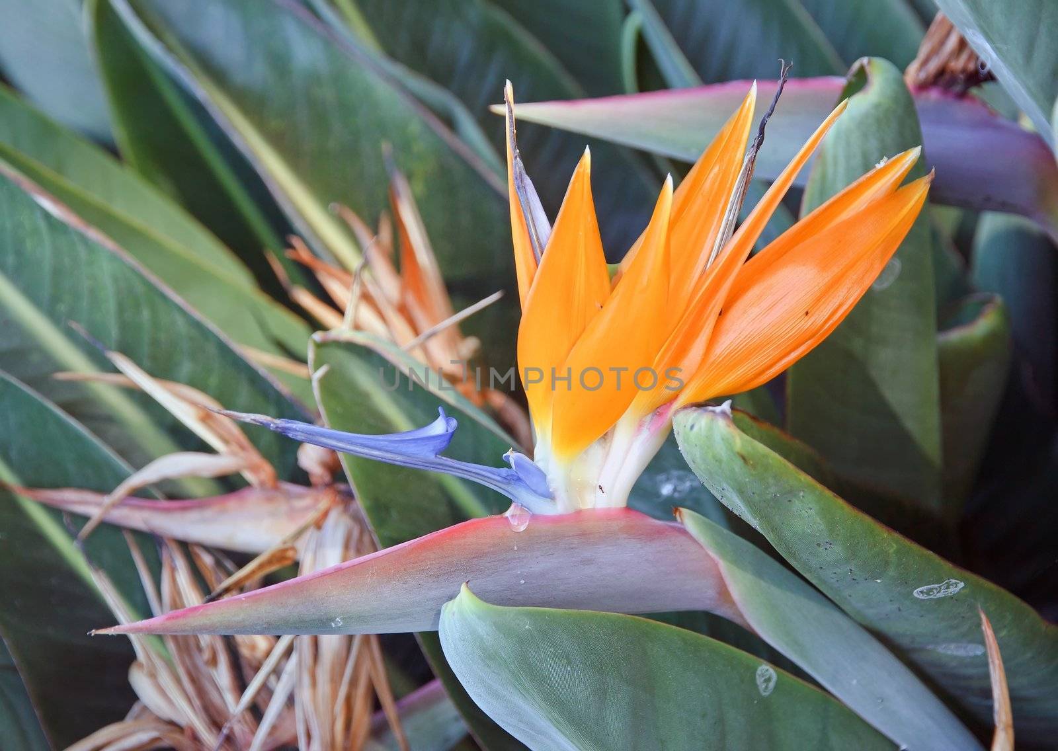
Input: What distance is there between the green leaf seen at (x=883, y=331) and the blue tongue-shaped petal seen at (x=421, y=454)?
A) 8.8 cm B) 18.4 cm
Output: B
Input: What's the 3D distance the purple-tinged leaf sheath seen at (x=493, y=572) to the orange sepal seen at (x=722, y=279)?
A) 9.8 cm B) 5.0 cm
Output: A
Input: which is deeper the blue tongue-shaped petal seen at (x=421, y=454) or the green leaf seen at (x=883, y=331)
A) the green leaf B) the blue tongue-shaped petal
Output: A
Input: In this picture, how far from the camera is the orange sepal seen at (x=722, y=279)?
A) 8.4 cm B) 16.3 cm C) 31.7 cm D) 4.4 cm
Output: C
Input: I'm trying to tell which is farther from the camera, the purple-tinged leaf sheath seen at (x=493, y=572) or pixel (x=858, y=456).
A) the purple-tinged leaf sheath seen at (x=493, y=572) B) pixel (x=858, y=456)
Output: B
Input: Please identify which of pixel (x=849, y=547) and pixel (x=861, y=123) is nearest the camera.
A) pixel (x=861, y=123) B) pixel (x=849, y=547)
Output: B
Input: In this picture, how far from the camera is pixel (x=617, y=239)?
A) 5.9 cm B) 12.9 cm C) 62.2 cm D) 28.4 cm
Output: C
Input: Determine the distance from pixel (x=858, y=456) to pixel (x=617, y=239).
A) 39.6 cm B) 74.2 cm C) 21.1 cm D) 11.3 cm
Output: C
